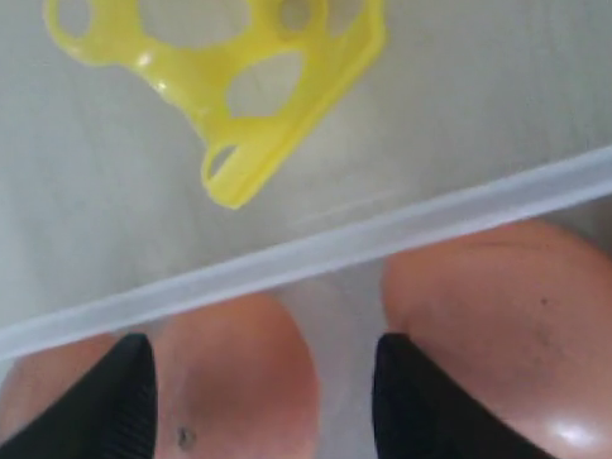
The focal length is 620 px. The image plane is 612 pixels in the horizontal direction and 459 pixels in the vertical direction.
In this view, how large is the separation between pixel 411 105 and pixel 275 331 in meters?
0.062

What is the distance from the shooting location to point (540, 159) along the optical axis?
145mm

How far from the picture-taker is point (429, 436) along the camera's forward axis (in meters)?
0.093

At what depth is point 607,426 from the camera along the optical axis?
0.110m

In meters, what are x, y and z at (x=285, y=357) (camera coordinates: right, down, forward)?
(-0.005, 0.028, 0.135)

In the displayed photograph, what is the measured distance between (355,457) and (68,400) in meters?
0.098

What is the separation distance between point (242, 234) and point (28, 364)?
0.200 feet

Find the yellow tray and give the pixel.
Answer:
(272, 143)

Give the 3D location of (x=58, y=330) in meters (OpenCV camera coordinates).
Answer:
(-0.074, 0.030, 0.186)

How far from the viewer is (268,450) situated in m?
0.128

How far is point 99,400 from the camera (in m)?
0.089

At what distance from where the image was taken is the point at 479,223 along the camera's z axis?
0.490 feet

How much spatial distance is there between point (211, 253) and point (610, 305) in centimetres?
9.8

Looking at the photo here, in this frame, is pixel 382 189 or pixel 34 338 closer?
pixel 382 189

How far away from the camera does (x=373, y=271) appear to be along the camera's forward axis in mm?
159

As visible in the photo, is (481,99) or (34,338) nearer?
(481,99)

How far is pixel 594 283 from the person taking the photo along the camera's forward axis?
11.2 centimetres

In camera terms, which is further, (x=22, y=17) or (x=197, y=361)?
(x=22, y=17)
